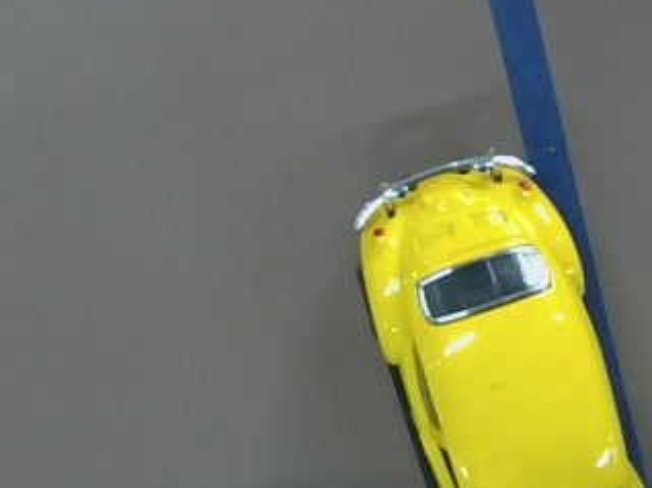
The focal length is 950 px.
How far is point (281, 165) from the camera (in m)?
0.215
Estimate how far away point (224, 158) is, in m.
0.213
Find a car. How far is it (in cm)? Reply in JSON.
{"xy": [470, 267], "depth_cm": 19.0}
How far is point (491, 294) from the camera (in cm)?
18.8
